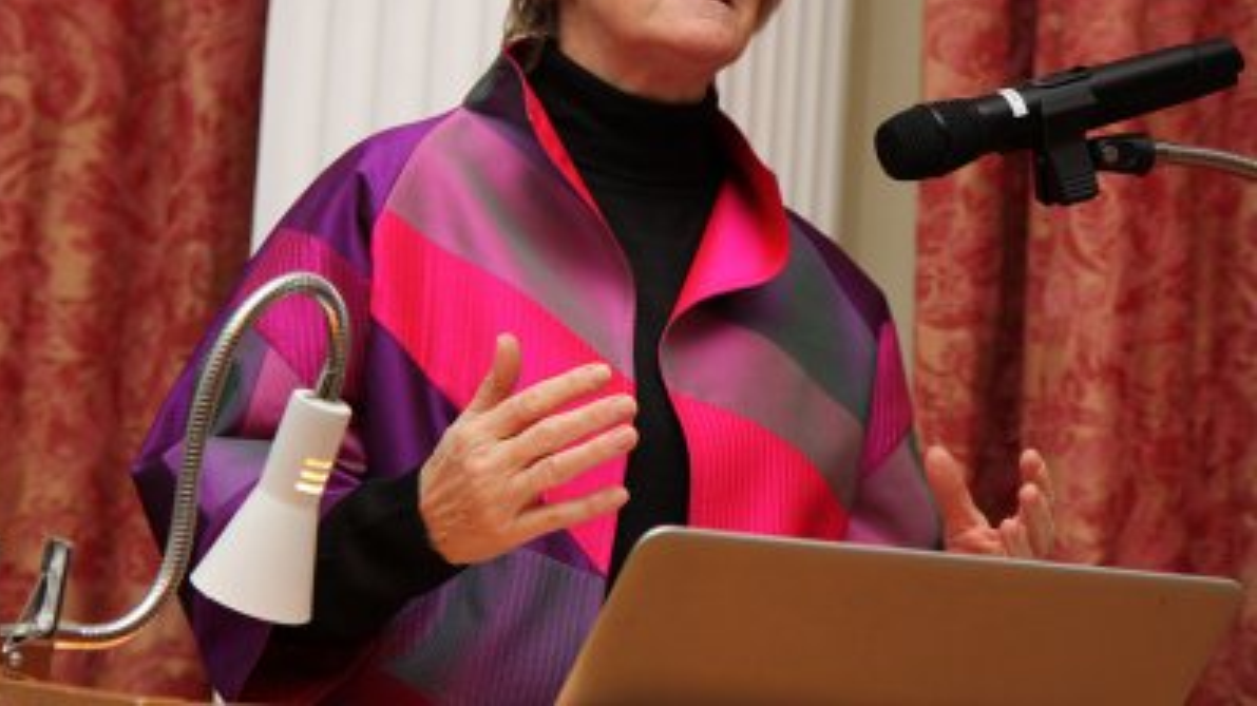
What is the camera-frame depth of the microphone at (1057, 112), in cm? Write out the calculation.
Opposite edges: (875, 157), (1243, 70)
Real size across the line of sight ≈ 24.5 cm
Size in the image = √((1243 − 875)² + (157 − 70)²) = 378 px
Focal length ≈ 5700 px
Depth = focal length × real size ÷ size in the image = 5700 × 24.5 ÷ 378 = 369.4 cm
